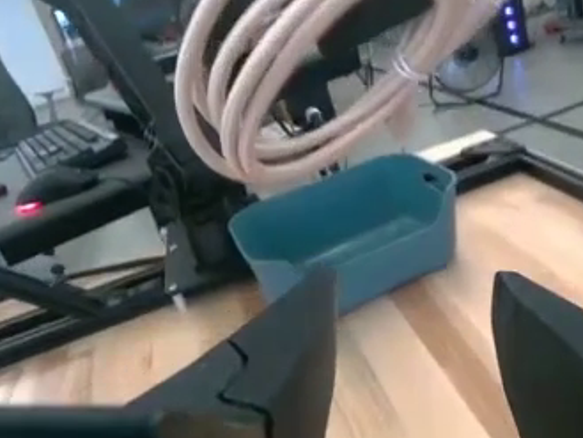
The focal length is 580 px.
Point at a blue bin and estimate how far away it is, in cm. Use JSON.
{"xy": [364, 224], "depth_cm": 62.7}
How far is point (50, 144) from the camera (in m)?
1.138
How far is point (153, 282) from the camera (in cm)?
60.9
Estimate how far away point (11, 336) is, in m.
0.610
